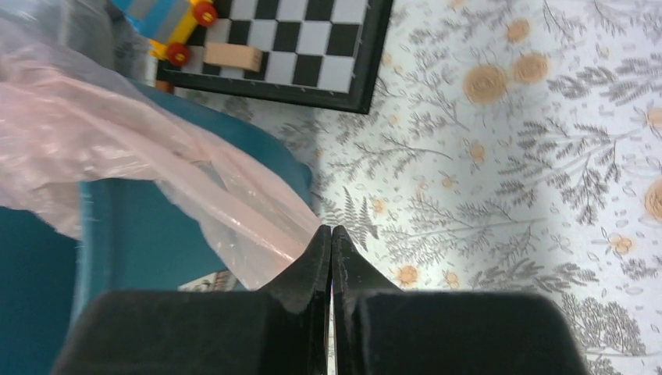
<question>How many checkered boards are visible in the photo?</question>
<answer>There is one checkered board visible.</answer>
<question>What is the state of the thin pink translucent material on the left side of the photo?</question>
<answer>Crumpled and loosely draped</answer>
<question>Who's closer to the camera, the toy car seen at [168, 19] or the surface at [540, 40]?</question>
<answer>The surface at [540, 40]</answer>
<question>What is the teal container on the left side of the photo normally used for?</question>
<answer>It is normally used for holding or storing items.</answer>
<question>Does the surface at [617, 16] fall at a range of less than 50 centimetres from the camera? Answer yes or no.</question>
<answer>Yes</answer>
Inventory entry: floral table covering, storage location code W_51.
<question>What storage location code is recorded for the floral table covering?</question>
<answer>The recorded storage location code is W_51.</answer>
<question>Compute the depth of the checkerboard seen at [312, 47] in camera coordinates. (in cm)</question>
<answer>36.8 centimetres</answer>
